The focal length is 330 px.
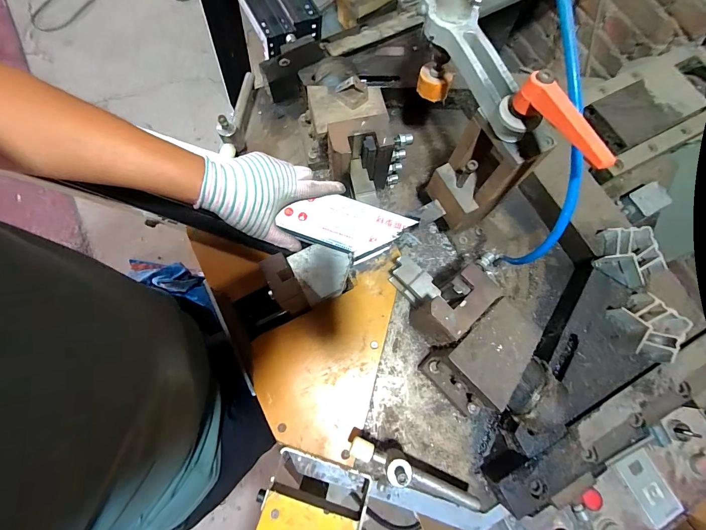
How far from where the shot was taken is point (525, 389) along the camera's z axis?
39.0 cm

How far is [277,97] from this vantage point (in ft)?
1.892

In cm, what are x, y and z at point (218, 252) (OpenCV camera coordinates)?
(-20.7, -1.9, 50.6)

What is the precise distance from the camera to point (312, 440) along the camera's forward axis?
0.440m

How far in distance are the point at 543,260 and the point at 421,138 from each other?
28.7 cm

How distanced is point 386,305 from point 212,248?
11.02 inches

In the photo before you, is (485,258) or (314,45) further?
(314,45)

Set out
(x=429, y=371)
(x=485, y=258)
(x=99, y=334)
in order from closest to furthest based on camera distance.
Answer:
(x=99, y=334)
(x=485, y=258)
(x=429, y=371)

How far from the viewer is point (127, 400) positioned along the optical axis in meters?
0.248

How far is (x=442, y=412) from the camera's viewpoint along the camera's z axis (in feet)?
1.498

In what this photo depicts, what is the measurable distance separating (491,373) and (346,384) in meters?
0.191

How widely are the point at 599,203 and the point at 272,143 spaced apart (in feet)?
1.753

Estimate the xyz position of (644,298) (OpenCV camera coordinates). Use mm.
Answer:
(398, 46, 451)

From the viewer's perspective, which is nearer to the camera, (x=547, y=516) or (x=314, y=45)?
(x=547, y=516)

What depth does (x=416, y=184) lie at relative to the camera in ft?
1.806

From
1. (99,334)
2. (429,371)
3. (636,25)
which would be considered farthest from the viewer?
(636,25)

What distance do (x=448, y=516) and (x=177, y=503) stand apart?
14.23 inches

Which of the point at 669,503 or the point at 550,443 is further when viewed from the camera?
the point at 669,503

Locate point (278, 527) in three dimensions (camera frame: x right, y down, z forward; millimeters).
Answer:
(-92, 325, 410)

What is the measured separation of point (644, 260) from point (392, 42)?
1.715 feet

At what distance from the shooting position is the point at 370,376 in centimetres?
46.4

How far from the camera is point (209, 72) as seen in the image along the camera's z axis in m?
1.880

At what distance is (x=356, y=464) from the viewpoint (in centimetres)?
43.9
